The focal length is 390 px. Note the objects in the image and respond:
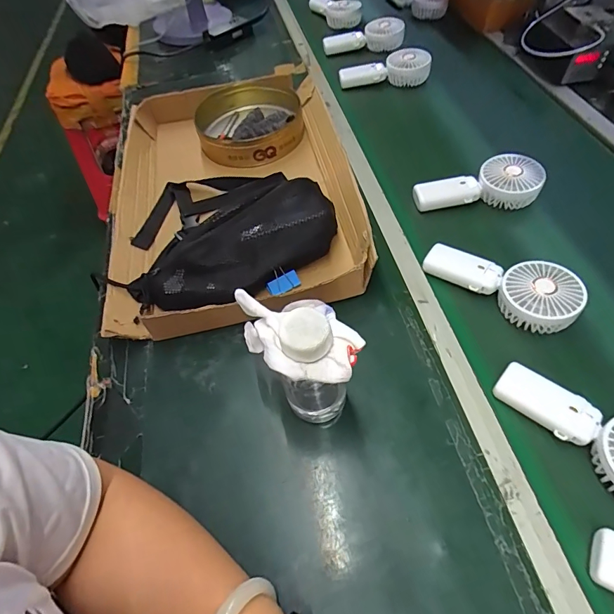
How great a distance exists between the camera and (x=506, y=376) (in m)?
0.422

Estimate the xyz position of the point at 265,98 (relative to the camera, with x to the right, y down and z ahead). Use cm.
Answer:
(-7.9, -39.3, 74.5)

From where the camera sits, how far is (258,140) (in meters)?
0.641

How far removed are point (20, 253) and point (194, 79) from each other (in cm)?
115.1

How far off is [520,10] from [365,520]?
1093 millimetres

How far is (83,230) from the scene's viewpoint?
159.7cm

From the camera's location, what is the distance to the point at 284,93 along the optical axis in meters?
0.741

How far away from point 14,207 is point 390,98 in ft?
5.071

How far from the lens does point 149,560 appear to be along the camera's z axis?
0.985 ft

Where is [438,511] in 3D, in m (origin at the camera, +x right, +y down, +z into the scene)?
(0.122, 0.189, 0.365)

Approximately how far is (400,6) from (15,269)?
1558 mm

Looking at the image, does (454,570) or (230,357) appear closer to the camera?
(454,570)

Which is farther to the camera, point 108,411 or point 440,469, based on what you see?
point 108,411

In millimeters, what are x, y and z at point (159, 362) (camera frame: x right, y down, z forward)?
(-178, 67, 477)

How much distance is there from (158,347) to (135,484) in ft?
0.585

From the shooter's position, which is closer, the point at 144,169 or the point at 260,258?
the point at 260,258

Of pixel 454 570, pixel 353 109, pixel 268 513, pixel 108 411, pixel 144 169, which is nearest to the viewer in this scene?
pixel 454 570

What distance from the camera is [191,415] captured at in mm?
444

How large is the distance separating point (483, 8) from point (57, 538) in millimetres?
1230

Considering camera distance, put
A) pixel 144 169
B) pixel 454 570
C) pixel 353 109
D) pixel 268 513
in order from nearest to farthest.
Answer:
pixel 454 570 < pixel 268 513 < pixel 144 169 < pixel 353 109

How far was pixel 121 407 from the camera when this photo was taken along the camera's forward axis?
0.451m

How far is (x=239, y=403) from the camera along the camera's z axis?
0.448m

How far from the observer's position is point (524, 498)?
372 mm
